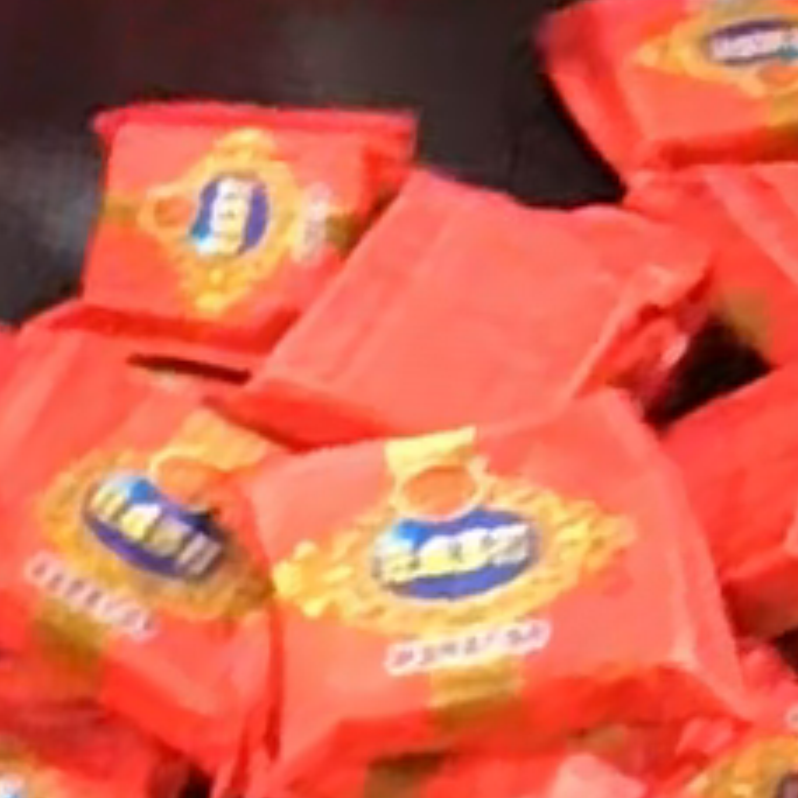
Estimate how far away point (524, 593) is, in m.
0.358
